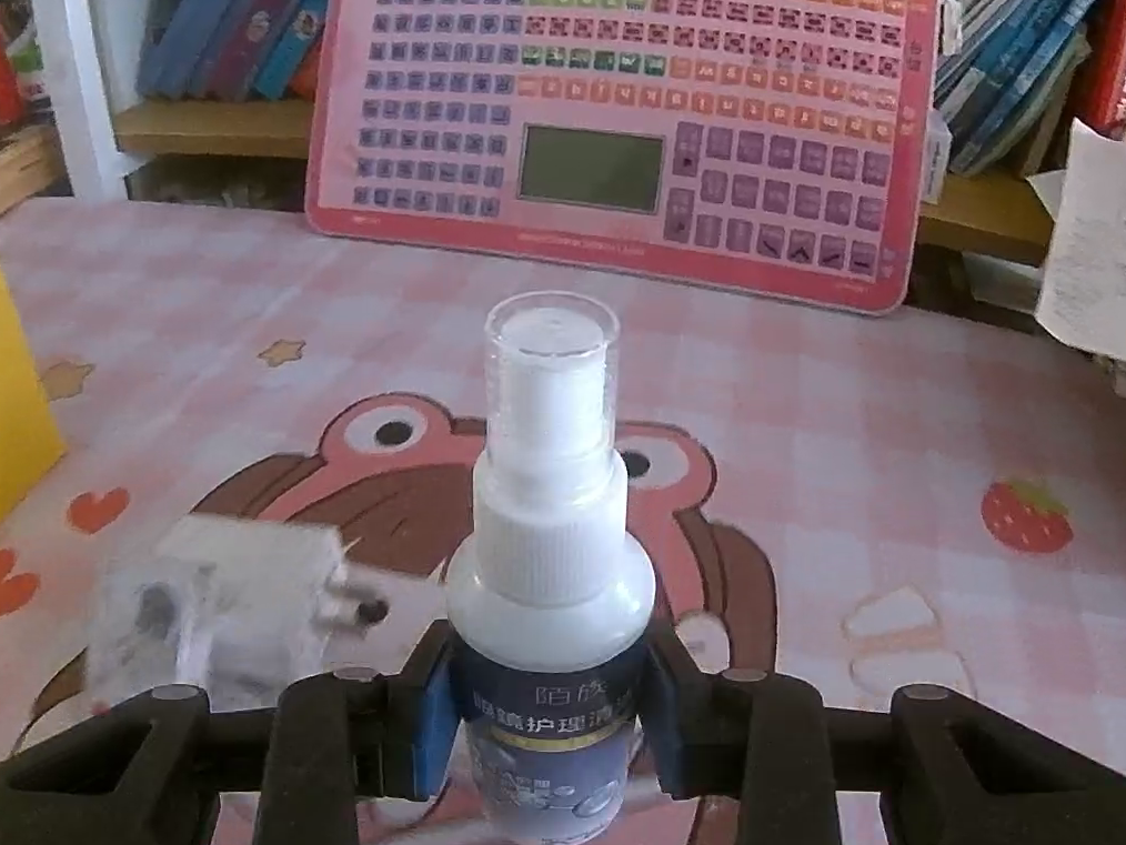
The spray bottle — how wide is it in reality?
~2.8 cm
